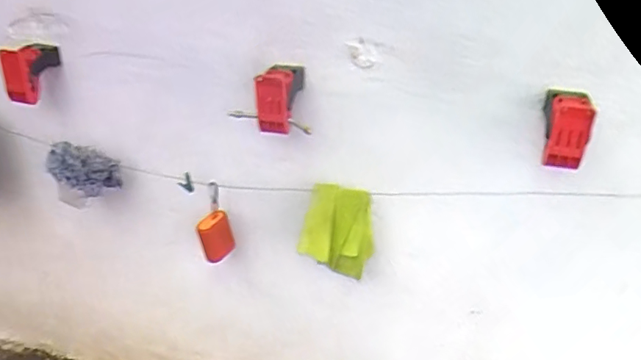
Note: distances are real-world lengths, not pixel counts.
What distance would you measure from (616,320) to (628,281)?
0.362 ft

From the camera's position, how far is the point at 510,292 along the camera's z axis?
1.29 m

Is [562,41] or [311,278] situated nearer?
[562,41]

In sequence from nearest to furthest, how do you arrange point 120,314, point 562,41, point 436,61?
point 562,41 → point 436,61 → point 120,314

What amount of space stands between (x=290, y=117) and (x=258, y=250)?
36.2cm

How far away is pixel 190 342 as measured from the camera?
1583mm

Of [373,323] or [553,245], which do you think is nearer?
[553,245]

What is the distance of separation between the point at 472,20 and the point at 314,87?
0.39 meters

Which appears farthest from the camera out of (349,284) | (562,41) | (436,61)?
(349,284)

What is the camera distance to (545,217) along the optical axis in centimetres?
119.1

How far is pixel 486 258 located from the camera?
1260 millimetres

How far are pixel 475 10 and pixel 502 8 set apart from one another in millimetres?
58

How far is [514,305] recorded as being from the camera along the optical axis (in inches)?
51.47

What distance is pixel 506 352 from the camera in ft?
4.44

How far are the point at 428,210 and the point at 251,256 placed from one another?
47.0cm

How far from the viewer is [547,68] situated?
116.6 cm

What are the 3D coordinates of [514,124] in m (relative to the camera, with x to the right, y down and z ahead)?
(0.465, -0.133, 1.241)

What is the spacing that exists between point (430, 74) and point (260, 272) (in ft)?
2.19

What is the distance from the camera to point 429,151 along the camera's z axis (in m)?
1.33

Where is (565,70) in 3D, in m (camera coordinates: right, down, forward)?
(0.543, -0.242, 1.149)

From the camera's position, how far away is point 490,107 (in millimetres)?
1263

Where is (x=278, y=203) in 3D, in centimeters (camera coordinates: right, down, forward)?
(-10.2, 5.7, 127.1)

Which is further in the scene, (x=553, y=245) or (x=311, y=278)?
(x=311, y=278)
